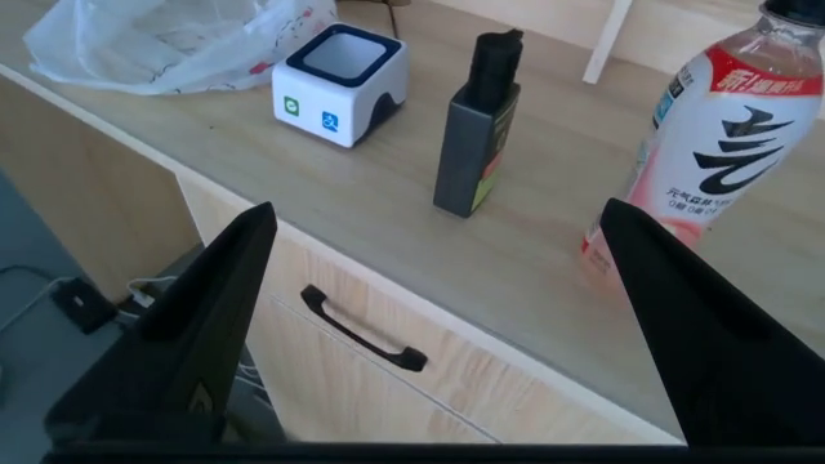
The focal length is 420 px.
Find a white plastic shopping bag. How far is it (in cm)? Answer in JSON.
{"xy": [168, 45], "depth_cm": 50.6}
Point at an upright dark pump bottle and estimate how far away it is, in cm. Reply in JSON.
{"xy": [480, 129], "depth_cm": 28.7}
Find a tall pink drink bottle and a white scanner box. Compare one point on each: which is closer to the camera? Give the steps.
Tall pink drink bottle: pixel (722, 142), depth ~ 20.4 cm
White scanner box: pixel (338, 84), depth ~ 37.7 cm
Compare the depths: 20.4 < 37.7
Closer: tall pink drink bottle
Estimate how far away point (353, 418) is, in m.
0.65
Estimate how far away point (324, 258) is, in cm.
34.1
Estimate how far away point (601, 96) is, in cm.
51.0
